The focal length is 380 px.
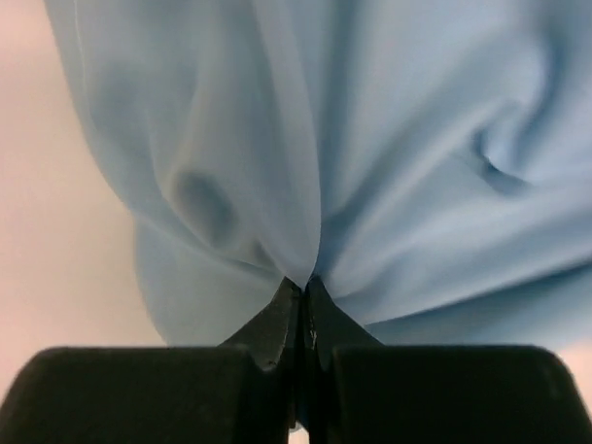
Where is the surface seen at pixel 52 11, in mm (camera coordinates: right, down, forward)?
(-93, -81, 147)

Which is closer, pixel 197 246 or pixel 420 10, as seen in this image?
pixel 420 10

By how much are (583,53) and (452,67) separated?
0.149ft

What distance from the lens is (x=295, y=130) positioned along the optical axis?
14.9 cm

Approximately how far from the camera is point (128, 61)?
0.491ft

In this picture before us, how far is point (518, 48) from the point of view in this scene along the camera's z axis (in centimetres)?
13.6

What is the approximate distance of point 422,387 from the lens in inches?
1.24

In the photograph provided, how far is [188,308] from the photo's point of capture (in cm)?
20.3

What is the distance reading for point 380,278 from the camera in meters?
0.165

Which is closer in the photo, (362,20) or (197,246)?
(362,20)

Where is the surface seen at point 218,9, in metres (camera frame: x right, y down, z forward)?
(-0.028, -0.077, 0.138)

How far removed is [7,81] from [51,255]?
94 millimetres

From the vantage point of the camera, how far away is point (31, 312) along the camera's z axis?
23.6 centimetres

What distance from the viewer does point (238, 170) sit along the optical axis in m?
0.156

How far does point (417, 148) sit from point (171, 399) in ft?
0.448

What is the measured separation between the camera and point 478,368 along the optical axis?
1.28 inches

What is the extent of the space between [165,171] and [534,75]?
5.92 inches

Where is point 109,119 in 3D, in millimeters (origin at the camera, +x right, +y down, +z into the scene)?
(-79, -43, 162)

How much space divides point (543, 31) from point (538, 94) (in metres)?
0.022

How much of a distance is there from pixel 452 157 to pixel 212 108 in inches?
3.84
